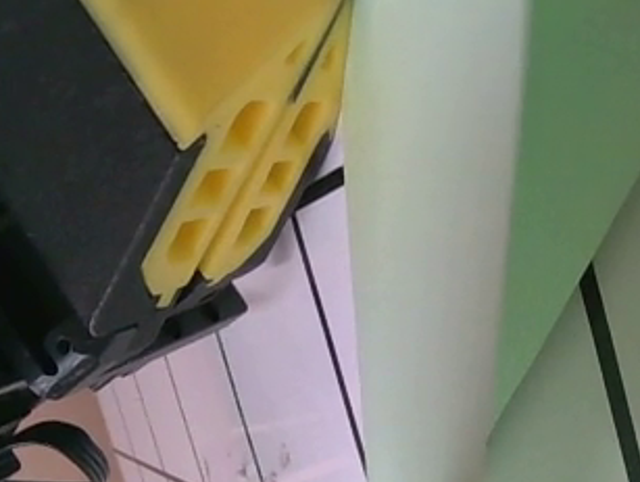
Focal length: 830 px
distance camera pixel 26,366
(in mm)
About 149 millimeters

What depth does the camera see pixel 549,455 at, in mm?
About 131 millimeters

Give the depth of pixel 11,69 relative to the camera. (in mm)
About 133 millimeters

